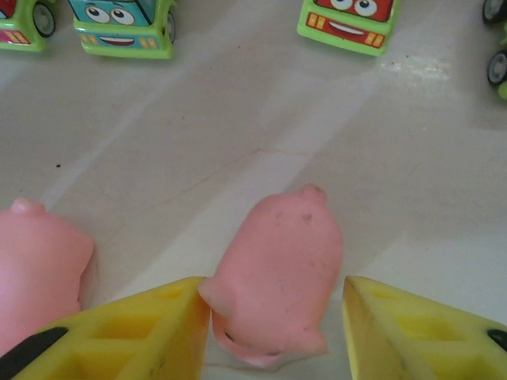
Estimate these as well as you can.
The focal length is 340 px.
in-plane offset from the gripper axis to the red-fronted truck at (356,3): 2.2 cm to the right, then 7.3 cm up
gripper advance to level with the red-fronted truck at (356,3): 3.9 cm
